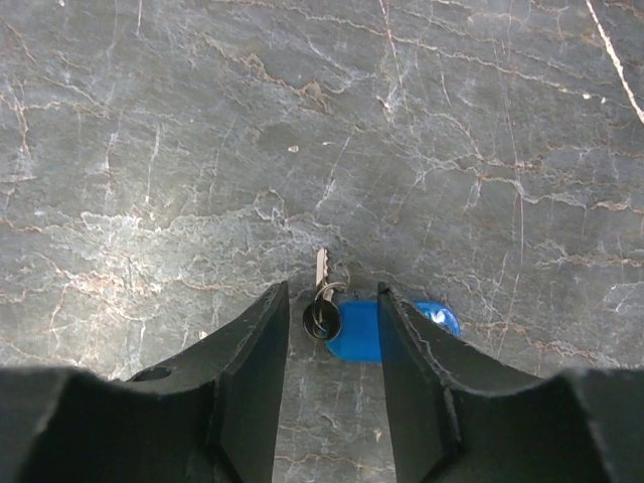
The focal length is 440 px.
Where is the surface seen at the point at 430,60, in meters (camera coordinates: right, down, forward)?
(0.040, -0.067, 0.160)

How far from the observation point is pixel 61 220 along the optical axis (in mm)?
154

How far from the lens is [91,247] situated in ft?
0.506

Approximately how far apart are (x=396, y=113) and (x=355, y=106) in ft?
0.051

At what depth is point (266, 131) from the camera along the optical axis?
157mm

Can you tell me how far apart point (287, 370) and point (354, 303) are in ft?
0.114

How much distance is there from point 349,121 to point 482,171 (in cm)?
5.3

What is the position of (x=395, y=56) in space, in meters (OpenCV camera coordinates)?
(0.028, -0.068, 0.159)

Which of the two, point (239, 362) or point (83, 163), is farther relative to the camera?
point (83, 163)

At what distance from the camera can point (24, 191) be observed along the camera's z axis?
0.153 meters

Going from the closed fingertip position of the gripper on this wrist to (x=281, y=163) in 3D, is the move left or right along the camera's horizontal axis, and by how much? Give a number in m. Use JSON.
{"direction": "left", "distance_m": 0.018}

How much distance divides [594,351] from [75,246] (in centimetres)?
19.6

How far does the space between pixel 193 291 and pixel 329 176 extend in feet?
0.209

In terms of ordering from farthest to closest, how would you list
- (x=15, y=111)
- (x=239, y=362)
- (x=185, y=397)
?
(x=15, y=111) > (x=239, y=362) > (x=185, y=397)

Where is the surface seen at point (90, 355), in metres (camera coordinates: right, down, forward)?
(-0.081, 0.040, 0.154)

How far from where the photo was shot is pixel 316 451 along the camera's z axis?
15.8 centimetres

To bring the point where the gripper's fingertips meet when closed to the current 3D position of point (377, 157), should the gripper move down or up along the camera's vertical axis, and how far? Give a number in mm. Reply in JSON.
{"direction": "up", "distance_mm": 48}

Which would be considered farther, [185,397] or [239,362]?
[239,362]

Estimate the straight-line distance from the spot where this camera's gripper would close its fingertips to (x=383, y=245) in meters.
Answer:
0.027

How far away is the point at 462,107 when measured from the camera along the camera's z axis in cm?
16.1

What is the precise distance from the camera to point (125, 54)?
0.508 ft

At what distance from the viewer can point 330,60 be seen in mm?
158

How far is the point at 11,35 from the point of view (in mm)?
153

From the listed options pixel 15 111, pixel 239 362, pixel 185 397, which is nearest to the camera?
pixel 185 397

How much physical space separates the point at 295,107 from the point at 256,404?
4.37 inches

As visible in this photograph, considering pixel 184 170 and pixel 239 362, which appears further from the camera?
pixel 184 170

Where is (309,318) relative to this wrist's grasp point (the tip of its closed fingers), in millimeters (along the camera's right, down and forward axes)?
(-8, 10, 3)
